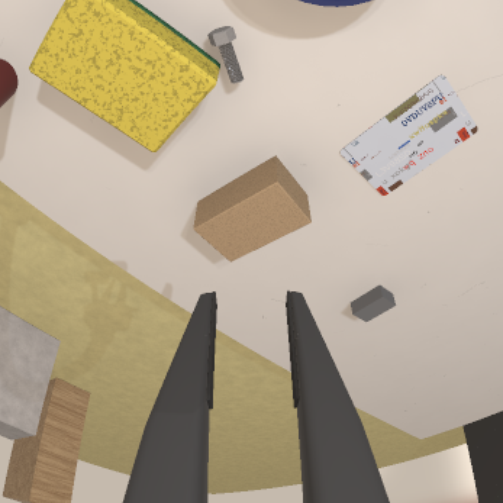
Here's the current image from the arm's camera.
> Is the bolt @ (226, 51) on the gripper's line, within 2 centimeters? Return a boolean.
False
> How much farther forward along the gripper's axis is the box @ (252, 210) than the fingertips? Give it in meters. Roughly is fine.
Around 0.12 meters forward.
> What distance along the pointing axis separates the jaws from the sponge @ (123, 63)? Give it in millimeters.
About 118 millimeters.
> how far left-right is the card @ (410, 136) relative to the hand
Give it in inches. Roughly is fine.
From here, 4 inches to the right.
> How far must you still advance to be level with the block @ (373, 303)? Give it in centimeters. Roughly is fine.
Estimated 13 centimeters.
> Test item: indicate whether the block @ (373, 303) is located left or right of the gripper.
Looks like right.
